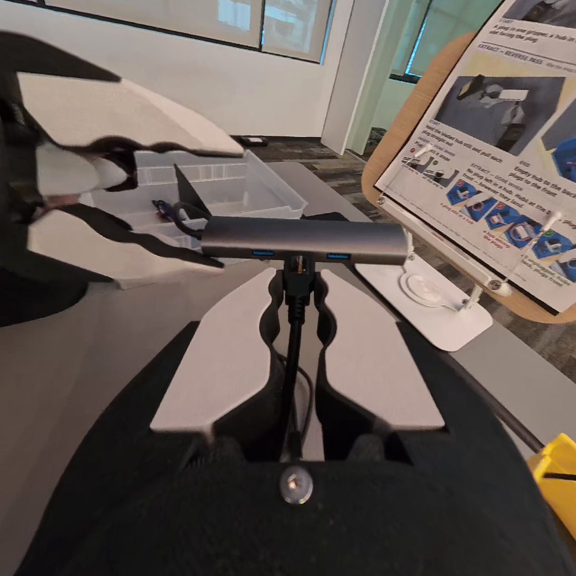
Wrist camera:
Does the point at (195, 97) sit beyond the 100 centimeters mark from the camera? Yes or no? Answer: Yes
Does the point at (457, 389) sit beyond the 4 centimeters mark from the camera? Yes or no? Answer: Yes
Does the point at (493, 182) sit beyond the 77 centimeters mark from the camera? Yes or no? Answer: No
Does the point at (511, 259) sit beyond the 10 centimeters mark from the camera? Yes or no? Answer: Yes
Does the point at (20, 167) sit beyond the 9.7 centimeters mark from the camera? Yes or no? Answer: Yes
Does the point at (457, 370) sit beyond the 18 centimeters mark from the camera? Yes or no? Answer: Yes
